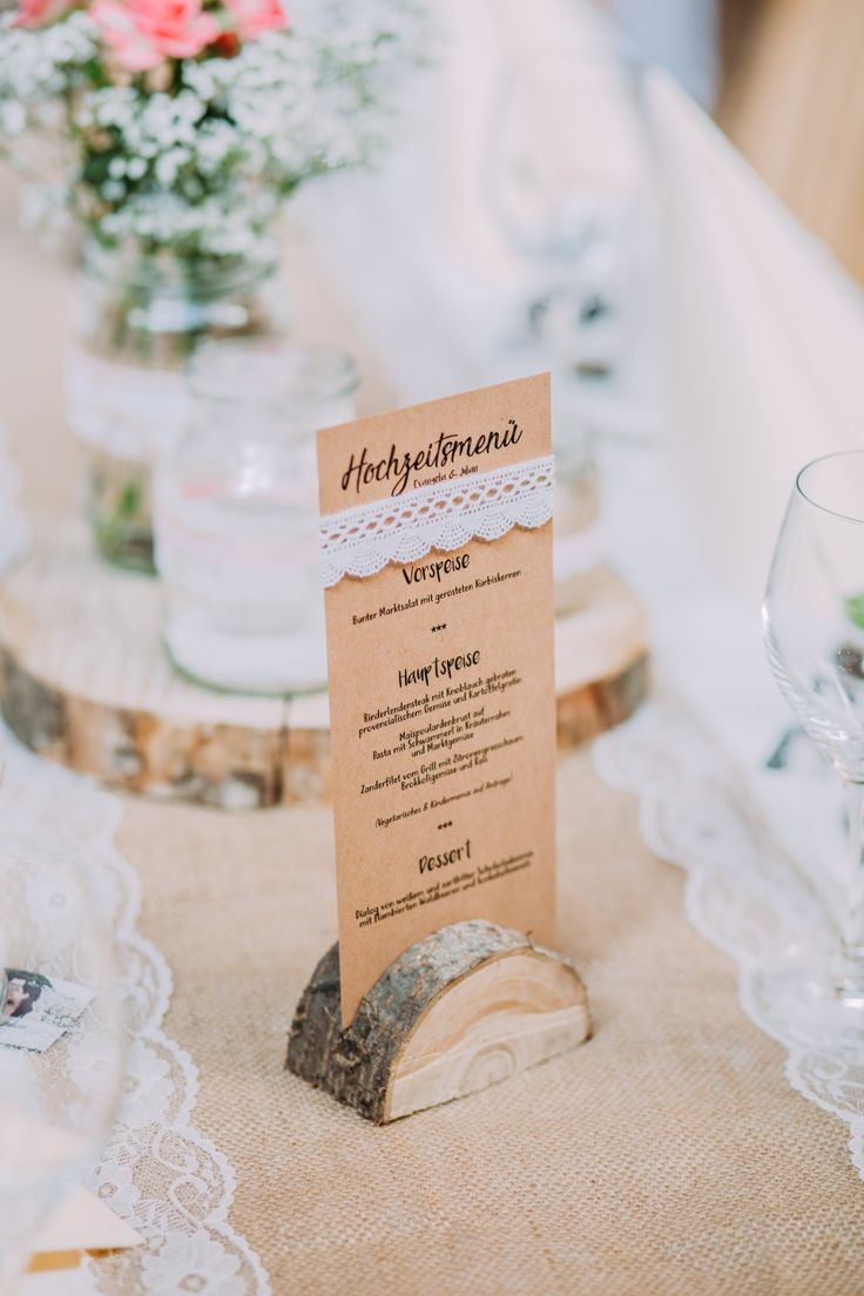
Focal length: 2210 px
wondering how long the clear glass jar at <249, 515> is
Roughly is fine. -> Looks like 5 in.
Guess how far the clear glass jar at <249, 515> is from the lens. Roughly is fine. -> I'd estimate 33 in.
